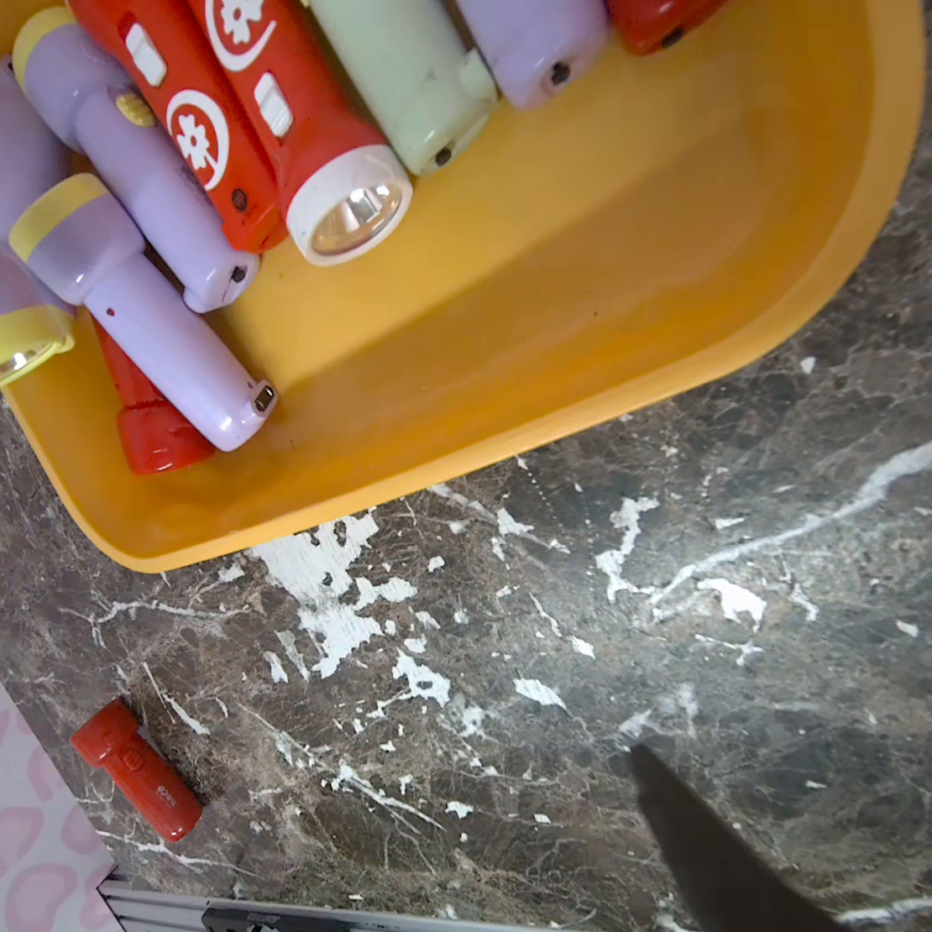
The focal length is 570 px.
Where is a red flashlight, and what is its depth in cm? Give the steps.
Pixel: (136, 772)
Opposite edges: (93, 716), (184, 836)
Span in pixels = sqrt((184 - 93)**2 + (836 - 716)**2) = 151 px
Physical span ~ 11.2 cm
Distance from the camera = focal length * physical span / span in pixels = 570 * 11.2 / 151 = 42.3 cm
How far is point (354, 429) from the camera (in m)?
0.26
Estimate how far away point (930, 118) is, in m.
0.17
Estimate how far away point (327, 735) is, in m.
0.33
